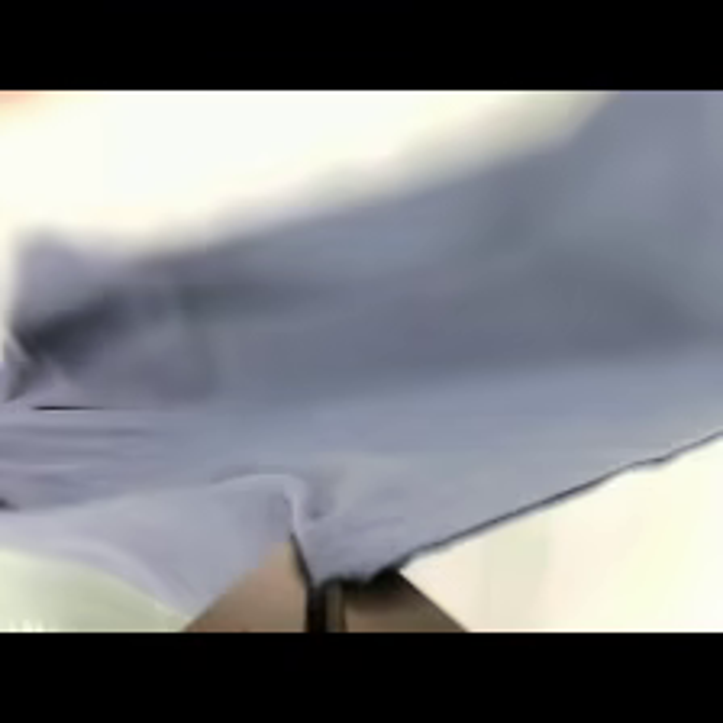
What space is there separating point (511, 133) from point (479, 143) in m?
0.019

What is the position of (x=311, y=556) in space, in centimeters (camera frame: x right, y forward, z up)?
(-0.1, 17.1, -3.6)

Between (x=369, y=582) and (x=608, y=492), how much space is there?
278 millimetres

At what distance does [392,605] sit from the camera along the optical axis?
0.142 metres

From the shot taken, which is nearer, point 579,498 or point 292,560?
point 292,560

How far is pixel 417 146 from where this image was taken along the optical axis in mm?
458

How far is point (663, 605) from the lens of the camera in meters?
0.373

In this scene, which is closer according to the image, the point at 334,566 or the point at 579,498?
the point at 334,566

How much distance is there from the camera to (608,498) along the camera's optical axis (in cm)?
39.1

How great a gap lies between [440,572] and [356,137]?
0.918 feet

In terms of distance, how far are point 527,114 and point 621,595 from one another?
272 mm

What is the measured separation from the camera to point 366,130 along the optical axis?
47.4cm

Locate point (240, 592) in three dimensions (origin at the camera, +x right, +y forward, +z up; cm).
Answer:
(-1.5, 14.7, -3.8)

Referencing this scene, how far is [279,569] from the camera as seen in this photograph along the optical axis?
0.524ft

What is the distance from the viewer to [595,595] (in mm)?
393

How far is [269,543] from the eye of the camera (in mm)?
345

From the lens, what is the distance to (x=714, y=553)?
0.361m

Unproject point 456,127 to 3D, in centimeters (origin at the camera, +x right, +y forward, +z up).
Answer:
(8.6, 44.6, 16.5)

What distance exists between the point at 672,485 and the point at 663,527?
2.2 centimetres

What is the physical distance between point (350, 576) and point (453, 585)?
297 millimetres
